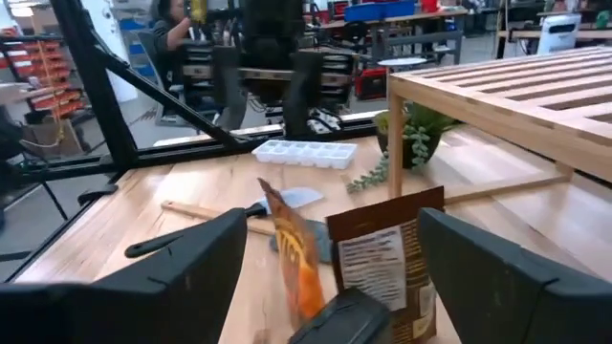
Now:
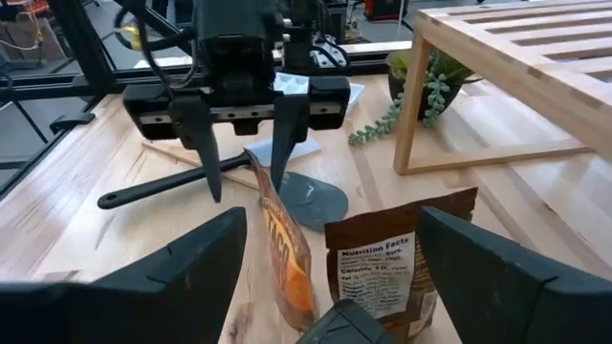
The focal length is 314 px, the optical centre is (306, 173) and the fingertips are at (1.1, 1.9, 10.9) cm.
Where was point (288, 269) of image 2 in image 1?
[300, 274]
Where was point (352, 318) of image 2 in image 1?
[357, 299]
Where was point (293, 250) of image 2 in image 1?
[302, 253]
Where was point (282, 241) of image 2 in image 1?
[293, 250]
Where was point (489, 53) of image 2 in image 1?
[453, 98]
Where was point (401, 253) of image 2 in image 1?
[391, 244]
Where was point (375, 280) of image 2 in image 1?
[374, 273]
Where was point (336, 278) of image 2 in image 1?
[340, 273]
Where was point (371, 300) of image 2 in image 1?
[374, 294]
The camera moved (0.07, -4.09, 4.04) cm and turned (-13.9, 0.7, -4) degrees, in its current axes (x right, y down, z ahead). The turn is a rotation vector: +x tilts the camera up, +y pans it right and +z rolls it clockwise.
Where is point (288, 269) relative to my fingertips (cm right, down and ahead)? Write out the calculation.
Match in image 1: (300, 274)
Lens distortion: small
Corrected for the turn = (300, 274) rotated by (13.9, -0.7, 4) degrees = (292, 194)
Shift in y = 194 − 269 = -75 px
Pixels from centre = 194 − 173 = 21 px
Depth = (focal length × move down − pixels from centre × move ahead) / shift = (314 × (-4.09) − 21 × 4.04) / (-75) = (-1284.26 − 84.84) / (-75) = -1369.1 / (-75) = 18.3 cm
Right of the camera = (x − centre x) × depth / focal length = (288 − 306) × 18.3 / 314 = -1.0 cm
Down from the camera = (y − centre y) × depth / focal length = (269 − 173) × 18.3 / 314 = 5.6 cm
Offset = (right, down, depth) − fingertips = (-1.0, 5.6, 18.3) − (1.1, 1.9, 10.9) = (-2.1, 3.7, 7.4) cm
Between the fingers? no
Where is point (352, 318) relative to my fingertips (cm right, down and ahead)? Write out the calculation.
Match in image 1: (357, 299)
Lens distortion: small
Corrected for the turn = (357, 299) rotated by (13.9, -0.7, 4) degrees = (344, 220)
Shift in y = 220 − 318 = -98 px
Pixels from centre = 220 − 173 = 47 px
Depth = (focal length × move down − pixels from centre × move ahead) / shift = (314 × (-4.09) − 47 × 4.04) / (-98) = (-1284.26 − 189.88) / (-98) = -1474.14 / (-98) = 15.0 cm
Right of the camera = (x − centre x) × depth / focal length = (352 − 306) × 15.0 / 314 = 2.2 cm
Down from the camera = (y − centre y) × depth / focal length = (318 − 173) × 15.0 / 314 = 6.9 cm
Offset = (right, down, depth) − fingertips = (2.2, 6.9, 15.0) − (1.1, 1.9, 10.9) = (1.1, 5.0, 4.1) cm
Between the fingers? no
